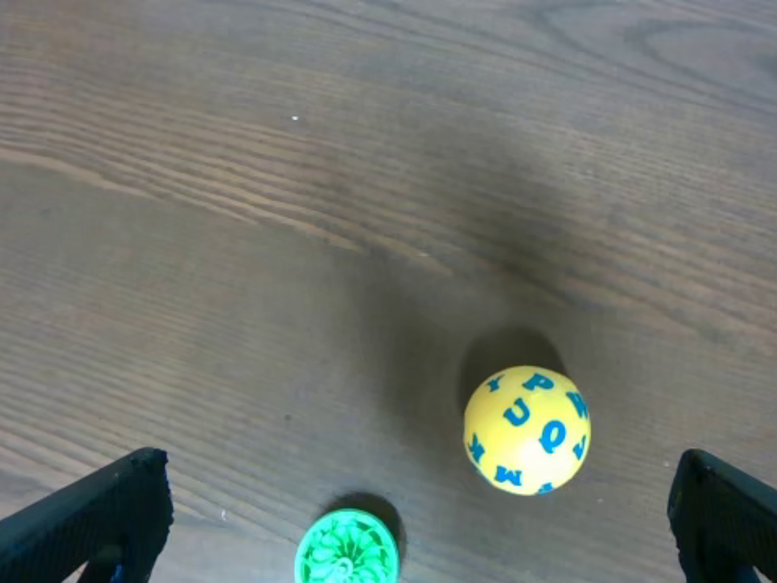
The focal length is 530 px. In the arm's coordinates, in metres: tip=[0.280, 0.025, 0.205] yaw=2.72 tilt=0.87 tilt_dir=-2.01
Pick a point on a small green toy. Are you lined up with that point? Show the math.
Small green toy: at (347, 549)
Spot straight below the gripper: (402, 507)
Gap right in the image ≈ -0.028 m
Gap up in the image ≈ -0.020 m
Image right, in the arm's axes = (cos(yaw), sin(yaw)) = (cos(2.72), sin(2.72)) = (-0.912, 0.409)
Image up, in the arm's axes = (-sin(yaw), cos(yaw)) = (-0.409, -0.912)
Move = gap right · image right + gap up · image up = -0.028 · (-0.912, 0.409) + (-0.020) · (-0.409, -0.912) = (0.034, 0.007) m
New position = tip + move = (0.280, 0.025) + (0.034, 0.007) = (0.314, 0.032) m
Distance to move = √(0.034² + 0.007²) = 0.035 m
Lined up (within 0.02 m)? 0.035 ≥ 0.02, so no
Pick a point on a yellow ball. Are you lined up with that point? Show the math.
Yellow ball: at (526, 418)
Spot straight below the gripper: (402, 507)
Gap right in the image ≈ 0.058 m
Gap up in the image ≈ 0.039 m
Image right, in the arm's axes = (cos(yaw), sin(yaw)) = (cos(2.72), sin(2.72)) = (-0.912, 0.409)
Image up, in the arm's axes = (-sin(yaw), cos(yaw)) = (-0.409, -0.912)
Move = gap right · image right + gap up · image up = 0.058 · (-0.912, 0.409) + 0.039 · (-0.409, -0.912) = (-0.069, -0.012) m
New position = tip + move = (0.280, 0.025) + (-0.069, -0.012) = (0.211, 0.013) m
Distance to move = √((-0.069)² + (-0.012)²) = 0.070 m
Lined up (within 0.02 m)? 0.070 ≥ 0.02, so no
